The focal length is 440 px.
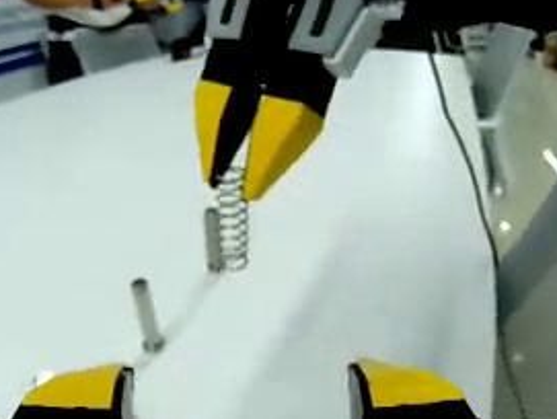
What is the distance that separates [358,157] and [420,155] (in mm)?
93

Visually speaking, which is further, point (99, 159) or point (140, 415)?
point (99, 159)

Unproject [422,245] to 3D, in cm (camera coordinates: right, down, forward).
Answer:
(13.8, 3.6, 40.2)

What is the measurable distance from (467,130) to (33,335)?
2.303ft

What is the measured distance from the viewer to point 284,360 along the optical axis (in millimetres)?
284

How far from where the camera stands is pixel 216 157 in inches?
7.66

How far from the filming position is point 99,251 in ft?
1.304

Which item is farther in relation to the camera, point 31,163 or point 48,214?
point 31,163

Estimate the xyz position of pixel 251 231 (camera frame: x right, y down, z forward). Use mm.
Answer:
(-26, 22, 435)

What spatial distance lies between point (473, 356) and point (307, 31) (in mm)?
243

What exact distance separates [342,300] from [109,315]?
0.182 m

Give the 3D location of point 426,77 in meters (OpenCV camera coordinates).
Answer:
(0.412, -0.352, 1.108)

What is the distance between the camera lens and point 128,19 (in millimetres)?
1453

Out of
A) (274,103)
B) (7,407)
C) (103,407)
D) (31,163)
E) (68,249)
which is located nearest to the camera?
(103,407)

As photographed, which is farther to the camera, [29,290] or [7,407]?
[29,290]

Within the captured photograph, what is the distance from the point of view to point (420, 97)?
2.991 ft

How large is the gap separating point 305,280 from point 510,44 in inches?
38.50

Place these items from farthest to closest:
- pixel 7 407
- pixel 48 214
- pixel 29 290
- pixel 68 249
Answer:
1. pixel 48 214
2. pixel 68 249
3. pixel 29 290
4. pixel 7 407

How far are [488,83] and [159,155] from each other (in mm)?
915

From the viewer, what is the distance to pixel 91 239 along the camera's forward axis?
41.4 cm

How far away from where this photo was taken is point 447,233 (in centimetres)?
42.0

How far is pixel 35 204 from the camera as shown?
48.3 centimetres

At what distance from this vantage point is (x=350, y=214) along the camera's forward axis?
46.0 centimetres
